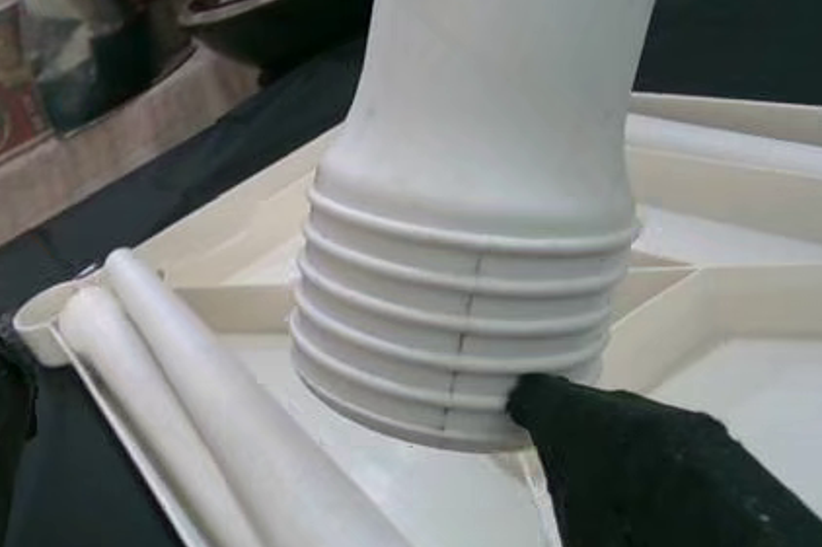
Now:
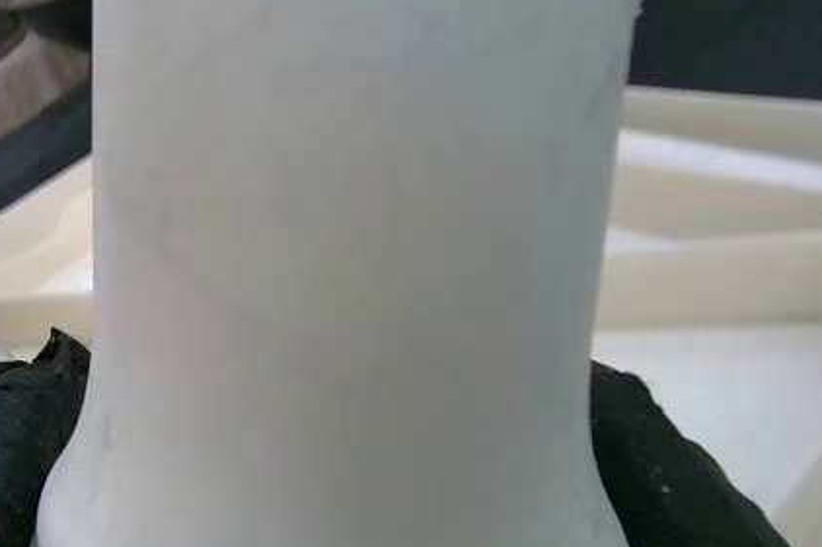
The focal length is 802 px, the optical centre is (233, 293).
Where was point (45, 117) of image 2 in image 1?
[221, 126]
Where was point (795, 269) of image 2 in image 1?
out of view
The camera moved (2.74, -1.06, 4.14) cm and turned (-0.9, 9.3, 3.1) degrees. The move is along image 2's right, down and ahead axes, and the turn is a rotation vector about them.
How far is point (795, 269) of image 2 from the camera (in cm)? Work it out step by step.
Same point in image 1: out of view, so can't triangulate
Estimated depth: about 25.0 cm
